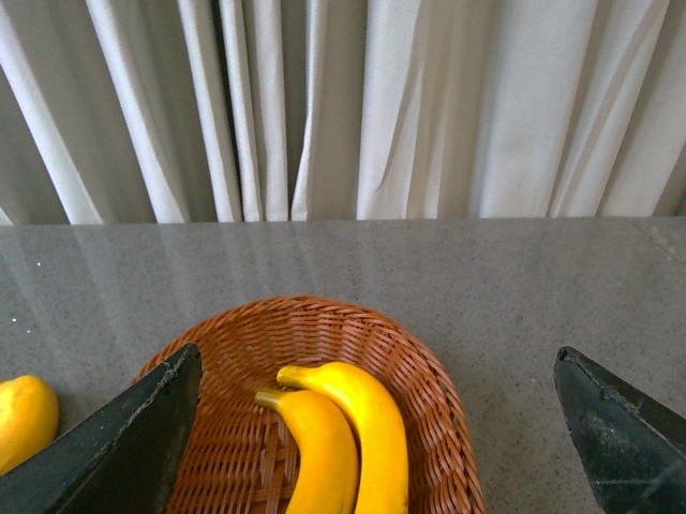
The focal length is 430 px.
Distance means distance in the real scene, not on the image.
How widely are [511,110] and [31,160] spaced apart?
2.215ft

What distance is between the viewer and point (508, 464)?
317 mm

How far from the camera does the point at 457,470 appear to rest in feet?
0.829

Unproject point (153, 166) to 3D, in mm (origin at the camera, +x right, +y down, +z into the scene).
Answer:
(-269, -136, 603)

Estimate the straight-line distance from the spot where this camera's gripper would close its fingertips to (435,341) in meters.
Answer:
0.342

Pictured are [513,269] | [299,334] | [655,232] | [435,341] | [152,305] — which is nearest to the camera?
[299,334]

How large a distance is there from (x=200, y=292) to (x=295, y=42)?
0.323 meters

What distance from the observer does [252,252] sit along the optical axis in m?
0.575

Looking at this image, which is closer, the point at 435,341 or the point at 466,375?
the point at 466,375

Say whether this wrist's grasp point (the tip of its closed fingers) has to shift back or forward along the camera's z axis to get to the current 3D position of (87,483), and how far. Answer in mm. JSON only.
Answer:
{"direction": "back", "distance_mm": 39}

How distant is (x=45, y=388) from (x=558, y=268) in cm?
55.2

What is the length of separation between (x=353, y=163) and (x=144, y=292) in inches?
12.93

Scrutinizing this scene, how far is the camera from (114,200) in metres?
0.667

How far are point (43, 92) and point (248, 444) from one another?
520mm

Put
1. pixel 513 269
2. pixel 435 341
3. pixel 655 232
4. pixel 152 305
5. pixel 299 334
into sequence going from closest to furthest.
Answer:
pixel 299 334
pixel 435 341
pixel 152 305
pixel 513 269
pixel 655 232

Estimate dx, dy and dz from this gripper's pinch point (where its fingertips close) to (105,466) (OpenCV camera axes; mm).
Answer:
(-44, 9, -36)

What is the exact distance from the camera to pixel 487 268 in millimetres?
529

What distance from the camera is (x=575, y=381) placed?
9.2 cm

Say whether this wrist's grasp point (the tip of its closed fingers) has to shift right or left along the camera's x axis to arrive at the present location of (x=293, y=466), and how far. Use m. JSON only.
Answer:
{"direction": "left", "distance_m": 0.044}

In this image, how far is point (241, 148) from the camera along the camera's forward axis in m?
0.579

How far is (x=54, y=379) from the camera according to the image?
15.58 inches

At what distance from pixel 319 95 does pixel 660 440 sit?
1.719ft

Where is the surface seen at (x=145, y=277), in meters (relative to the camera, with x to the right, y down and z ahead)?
(-0.248, 0.020, 0.533)

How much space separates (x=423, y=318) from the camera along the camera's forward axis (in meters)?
0.456

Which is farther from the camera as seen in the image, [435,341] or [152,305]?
[152,305]

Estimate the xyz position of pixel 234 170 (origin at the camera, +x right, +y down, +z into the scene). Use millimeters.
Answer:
(-157, -131, 614)

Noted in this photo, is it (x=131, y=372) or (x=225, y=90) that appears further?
(x=225, y=90)
